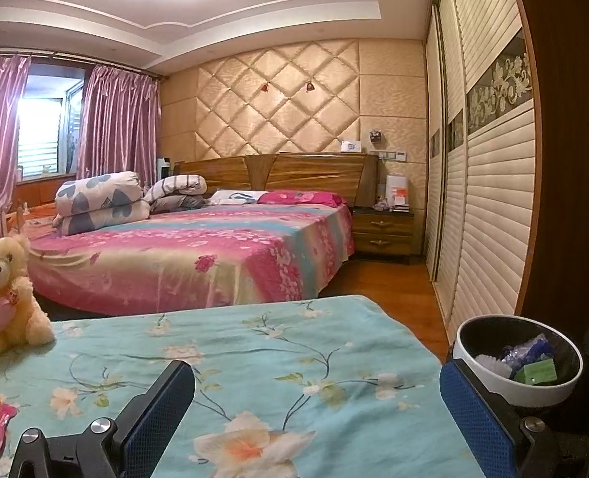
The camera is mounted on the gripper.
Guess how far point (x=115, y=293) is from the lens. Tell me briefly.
Point (x=115, y=293) is at a depth of 31.8in.
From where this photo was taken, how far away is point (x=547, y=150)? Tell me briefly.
The distance between the lens and point (x=547, y=150) is 13.8in.
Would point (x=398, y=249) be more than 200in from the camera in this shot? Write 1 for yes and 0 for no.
0
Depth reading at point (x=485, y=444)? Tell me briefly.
Relative to the camera, point (x=485, y=444) sits at a depth of 2.2in.
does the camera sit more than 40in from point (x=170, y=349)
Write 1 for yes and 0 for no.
0
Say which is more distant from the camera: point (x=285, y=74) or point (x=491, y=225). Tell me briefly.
When point (x=285, y=74) and point (x=491, y=225) are compared by camera distance, the farther is point (x=285, y=74).
